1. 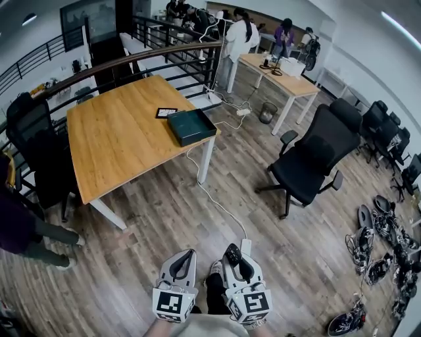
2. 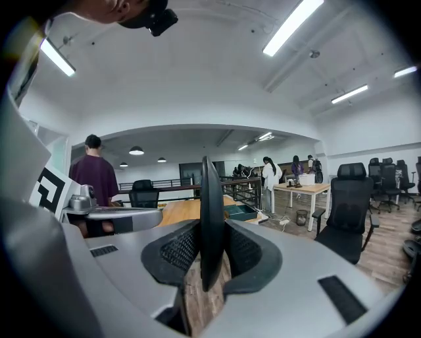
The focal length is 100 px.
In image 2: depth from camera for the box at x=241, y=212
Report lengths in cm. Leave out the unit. 87
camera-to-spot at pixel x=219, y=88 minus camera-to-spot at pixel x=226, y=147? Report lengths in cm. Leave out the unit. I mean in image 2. -528
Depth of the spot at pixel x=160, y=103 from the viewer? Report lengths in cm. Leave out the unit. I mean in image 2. 177
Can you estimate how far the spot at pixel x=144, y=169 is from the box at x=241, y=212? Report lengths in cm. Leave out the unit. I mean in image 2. 777
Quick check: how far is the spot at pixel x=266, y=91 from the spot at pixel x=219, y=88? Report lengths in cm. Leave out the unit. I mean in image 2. 157
